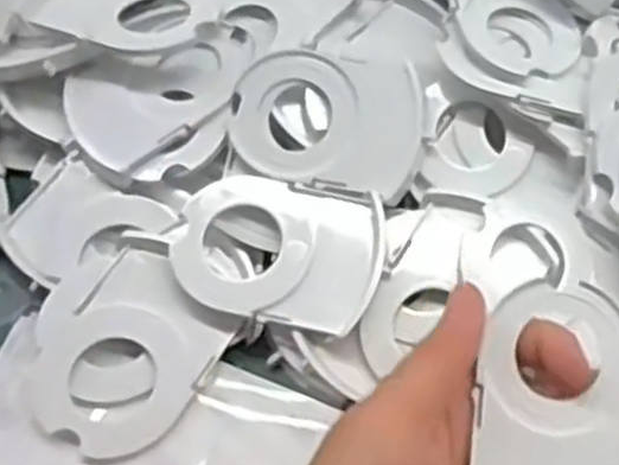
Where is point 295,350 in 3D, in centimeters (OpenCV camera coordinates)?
(-0.4, 4.3, 34.7)

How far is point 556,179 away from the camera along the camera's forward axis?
36.3cm

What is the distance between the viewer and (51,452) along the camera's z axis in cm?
34.3

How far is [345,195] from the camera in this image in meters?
0.36

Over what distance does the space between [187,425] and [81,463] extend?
0.123 ft

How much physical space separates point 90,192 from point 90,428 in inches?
3.70

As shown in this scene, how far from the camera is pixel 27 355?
36.1cm

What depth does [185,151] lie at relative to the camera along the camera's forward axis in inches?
14.59

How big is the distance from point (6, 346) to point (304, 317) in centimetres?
11.5

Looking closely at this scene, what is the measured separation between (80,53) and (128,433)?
0.15 metres

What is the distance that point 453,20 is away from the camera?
37.2 centimetres

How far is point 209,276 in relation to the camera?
351 mm

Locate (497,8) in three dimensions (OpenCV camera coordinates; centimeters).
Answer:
(8.1, -9.7, 37.6)

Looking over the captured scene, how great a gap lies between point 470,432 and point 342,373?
6.3cm

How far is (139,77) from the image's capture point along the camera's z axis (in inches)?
15.35

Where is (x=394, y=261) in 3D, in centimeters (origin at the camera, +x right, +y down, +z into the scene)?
(3.4, 1.1, 35.1)

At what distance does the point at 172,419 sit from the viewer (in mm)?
348
